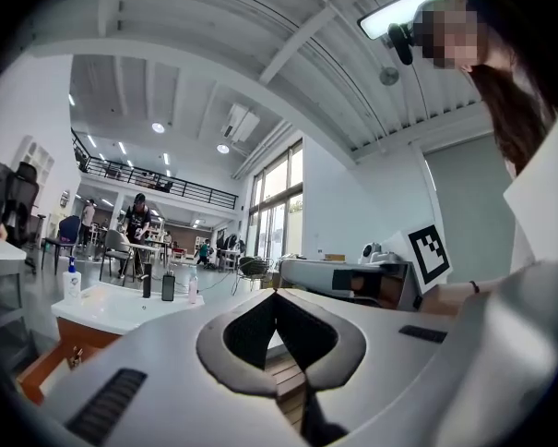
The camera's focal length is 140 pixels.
point (178, 281) distance from lens	2.3 meters
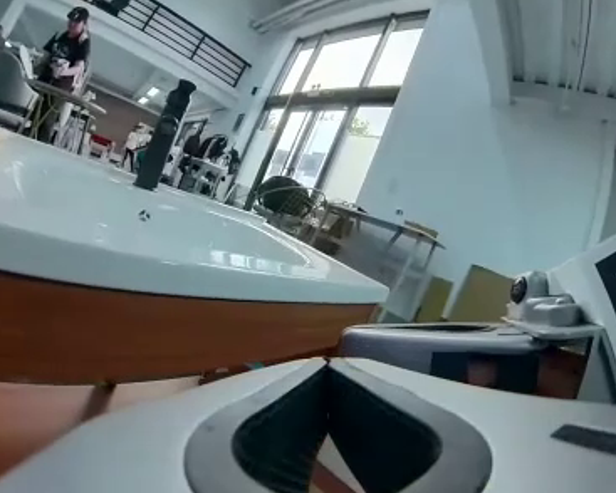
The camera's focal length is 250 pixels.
point (195, 148) distance from lens	4.8 meters
